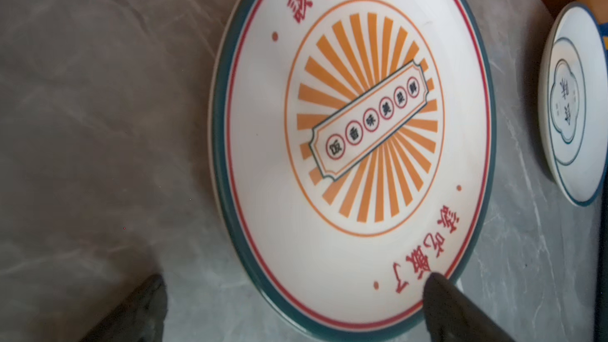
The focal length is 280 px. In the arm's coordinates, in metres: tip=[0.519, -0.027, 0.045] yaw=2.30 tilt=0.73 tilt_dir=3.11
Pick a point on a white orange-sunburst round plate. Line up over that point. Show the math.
White orange-sunburst round plate: pixel (352, 123)
Spot straight below the gripper: (280, 274)
Offset right in the image ≈ 0.044 m
Offset up in the image ≈ 0.055 m
Image right, in the arm's axes = (cos(yaw), sin(yaw)) = (cos(2.30), sin(2.30)) = (-0.666, 0.746)
Image up, in the arm's axes = (-sin(yaw), cos(yaw)) = (-0.746, -0.666)
Move = offset right × image right + offset up × image up = 0.044 × (-0.666, 0.746) + 0.055 × (-0.746, -0.666) = (-0.070, -0.004) m
New position = tip + move = (0.519, -0.027) + (-0.070, -0.004) = (0.449, -0.031) m
Length of the move = √((-0.070)² + (-0.004)²) = 0.070 m
Lined up already (within 0.02 m)? 0.070 ≥ 0.02, so no
